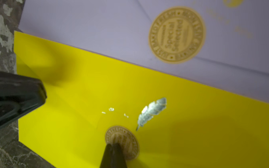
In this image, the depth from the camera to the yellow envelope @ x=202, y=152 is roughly 3.3 in.
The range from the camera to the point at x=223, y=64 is 2.8 in.
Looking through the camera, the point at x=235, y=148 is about 3.1 in away.
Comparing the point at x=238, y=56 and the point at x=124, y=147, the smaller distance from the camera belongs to the point at x=238, y=56.
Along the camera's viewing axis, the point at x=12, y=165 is 5.7 in out.
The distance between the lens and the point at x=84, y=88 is 3.5 in.
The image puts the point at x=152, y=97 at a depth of 3.2 in.
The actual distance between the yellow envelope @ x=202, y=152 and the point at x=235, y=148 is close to 0.6 in.
